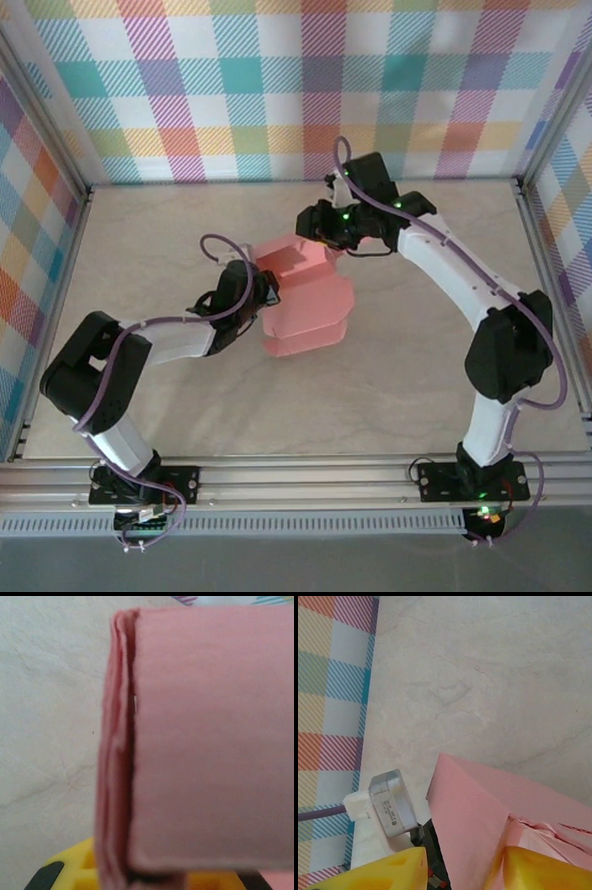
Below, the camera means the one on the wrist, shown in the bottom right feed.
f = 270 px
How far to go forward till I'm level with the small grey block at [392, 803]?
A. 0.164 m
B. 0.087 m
B
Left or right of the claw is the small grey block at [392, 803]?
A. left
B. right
A
